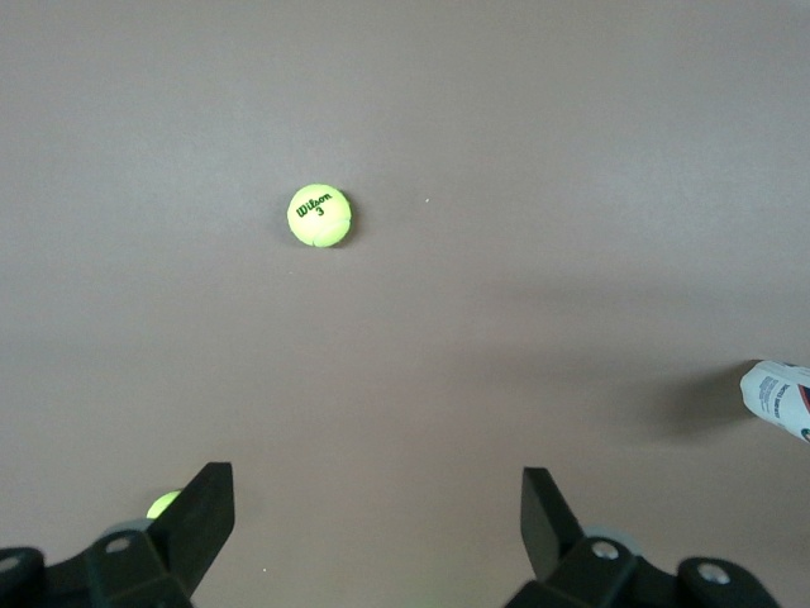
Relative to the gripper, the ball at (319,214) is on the left.
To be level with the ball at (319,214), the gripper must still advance 14.6 inches.
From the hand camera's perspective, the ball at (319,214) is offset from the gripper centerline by 5.2 inches up.
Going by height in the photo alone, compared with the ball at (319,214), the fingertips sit lower.
